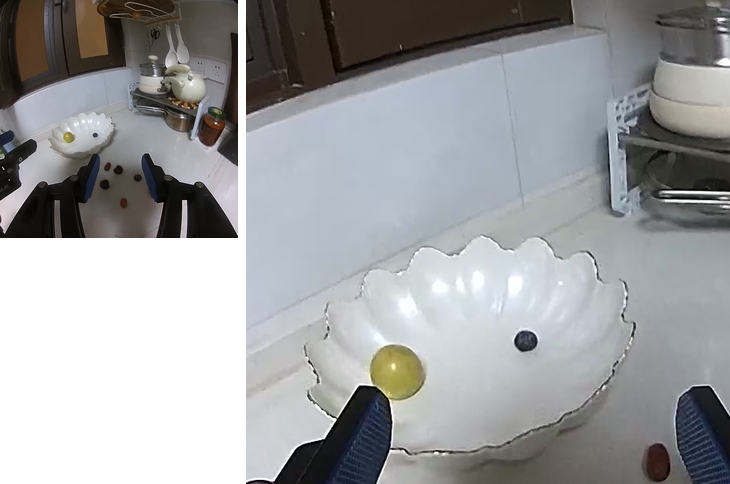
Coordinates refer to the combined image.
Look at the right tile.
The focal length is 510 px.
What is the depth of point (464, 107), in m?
0.543
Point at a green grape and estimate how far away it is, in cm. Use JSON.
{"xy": [396, 370], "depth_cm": 41.9}
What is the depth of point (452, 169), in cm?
56.5
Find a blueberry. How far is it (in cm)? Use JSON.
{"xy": [528, 341], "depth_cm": 46.6}
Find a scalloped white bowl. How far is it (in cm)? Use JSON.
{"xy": [581, 296], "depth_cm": 47.8}
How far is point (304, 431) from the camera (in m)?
0.416
